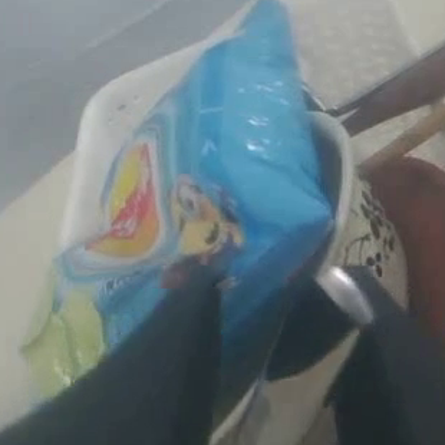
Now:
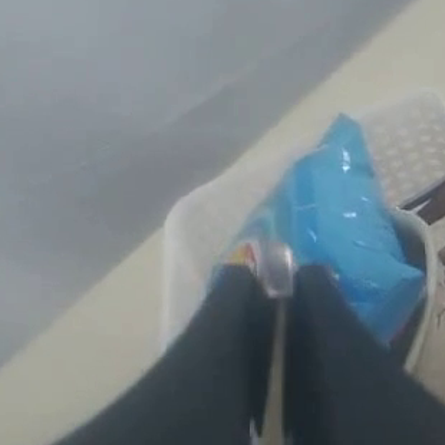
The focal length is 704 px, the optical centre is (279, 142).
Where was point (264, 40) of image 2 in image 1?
out of view
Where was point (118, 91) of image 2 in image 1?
[46, 7]
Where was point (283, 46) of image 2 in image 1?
out of view
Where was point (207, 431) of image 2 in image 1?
on the gripper
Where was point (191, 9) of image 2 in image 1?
out of view
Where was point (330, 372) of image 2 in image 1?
on the gripper
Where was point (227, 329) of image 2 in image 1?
on the gripper
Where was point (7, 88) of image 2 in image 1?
out of view
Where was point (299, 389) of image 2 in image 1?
on the gripper
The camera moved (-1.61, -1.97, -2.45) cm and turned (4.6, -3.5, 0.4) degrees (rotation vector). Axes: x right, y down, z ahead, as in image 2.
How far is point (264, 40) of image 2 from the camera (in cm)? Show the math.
Match in image 1: out of view, so can't triangulate
Estimated depth ≈ 79.7 cm
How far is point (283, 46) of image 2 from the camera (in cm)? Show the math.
Match in image 1: out of view, so can't triangulate
Estimated depth ≈ 81.0 cm
